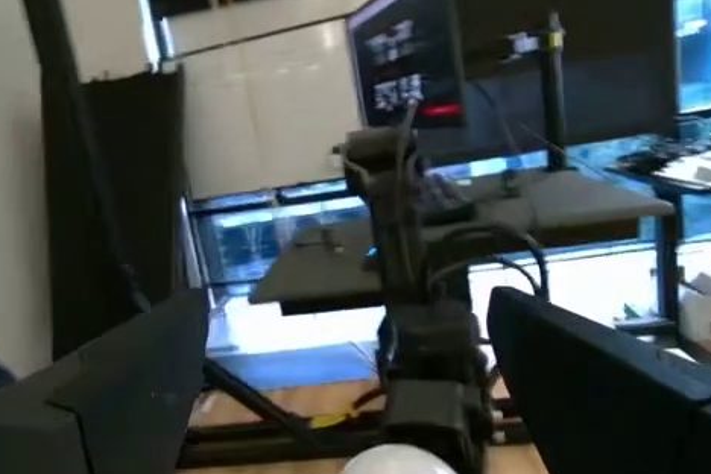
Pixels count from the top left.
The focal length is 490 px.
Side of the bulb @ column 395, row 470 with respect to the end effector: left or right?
right
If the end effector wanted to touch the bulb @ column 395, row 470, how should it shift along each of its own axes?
right 0.9 inches / down 3.9 inches / forward 1.9 inches
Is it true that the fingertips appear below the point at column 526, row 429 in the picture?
no
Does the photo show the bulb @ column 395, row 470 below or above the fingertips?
below
